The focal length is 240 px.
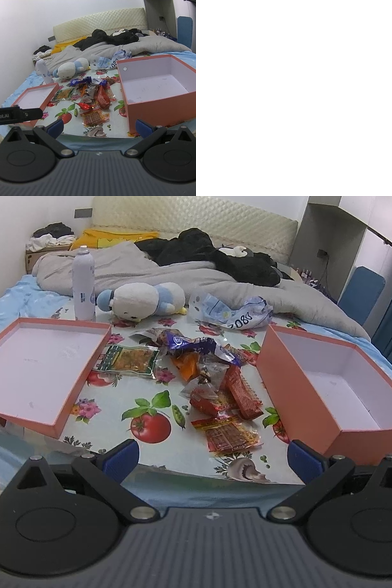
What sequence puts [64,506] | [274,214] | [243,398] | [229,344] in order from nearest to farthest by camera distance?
[64,506], [243,398], [229,344], [274,214]

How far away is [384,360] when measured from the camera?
0.85 metres

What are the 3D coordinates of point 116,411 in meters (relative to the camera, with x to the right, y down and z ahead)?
(-0.141, 0.035, 0.402)

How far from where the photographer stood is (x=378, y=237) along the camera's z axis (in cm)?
127.7

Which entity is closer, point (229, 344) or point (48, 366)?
point (48, 366)

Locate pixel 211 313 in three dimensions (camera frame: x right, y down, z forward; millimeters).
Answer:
(51, -256, 750)

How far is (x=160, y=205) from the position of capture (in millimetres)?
1499

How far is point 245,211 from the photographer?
5.167 ft

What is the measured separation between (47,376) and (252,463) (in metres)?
0.43

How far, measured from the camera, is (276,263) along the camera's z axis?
5.212ft

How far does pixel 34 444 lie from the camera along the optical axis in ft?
0.95

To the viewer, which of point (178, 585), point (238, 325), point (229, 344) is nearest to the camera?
point (178, 585)

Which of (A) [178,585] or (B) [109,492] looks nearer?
(A) [178,585]

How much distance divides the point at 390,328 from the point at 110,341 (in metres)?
2.63

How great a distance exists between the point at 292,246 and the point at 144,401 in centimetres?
214.9

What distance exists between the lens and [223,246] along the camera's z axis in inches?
68.71

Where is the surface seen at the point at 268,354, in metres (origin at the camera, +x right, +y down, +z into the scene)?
(0.165, -0.087, 0.526)

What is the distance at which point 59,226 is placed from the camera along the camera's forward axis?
4.788 feet

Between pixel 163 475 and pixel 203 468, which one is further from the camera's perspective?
pixel 203 468

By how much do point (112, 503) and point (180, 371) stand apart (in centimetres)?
45.2

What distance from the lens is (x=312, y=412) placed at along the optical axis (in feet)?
1.14

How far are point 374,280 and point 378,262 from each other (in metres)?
0.42

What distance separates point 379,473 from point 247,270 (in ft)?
3.45
